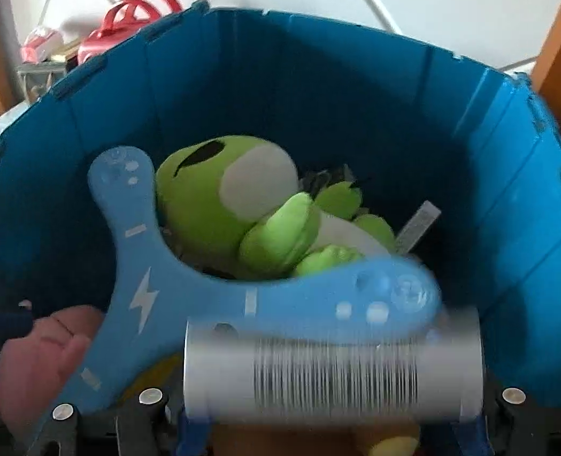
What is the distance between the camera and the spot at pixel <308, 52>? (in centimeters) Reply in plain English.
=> 34.0 cm or so.
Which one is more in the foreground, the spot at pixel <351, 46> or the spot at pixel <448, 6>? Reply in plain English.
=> The spot at pixel <351, 46>, I think.
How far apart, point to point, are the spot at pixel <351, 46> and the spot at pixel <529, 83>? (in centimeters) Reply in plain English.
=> roughly 19.4 cm
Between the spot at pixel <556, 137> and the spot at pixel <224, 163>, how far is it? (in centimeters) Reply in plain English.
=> Roughly 23.5 cm in a straight line.
